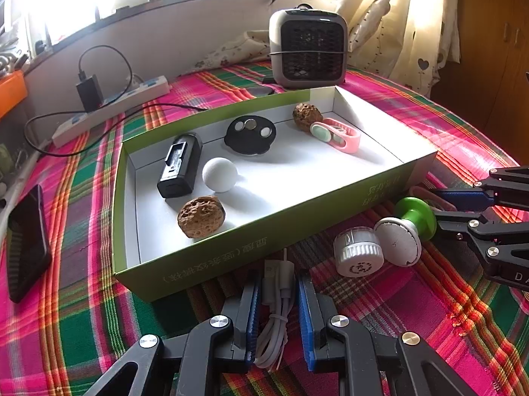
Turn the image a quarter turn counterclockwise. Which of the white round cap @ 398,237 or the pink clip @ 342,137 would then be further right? The white round cap
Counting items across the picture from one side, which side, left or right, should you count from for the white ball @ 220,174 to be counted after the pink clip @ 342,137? Right
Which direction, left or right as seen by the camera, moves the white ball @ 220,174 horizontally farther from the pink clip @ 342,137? Left
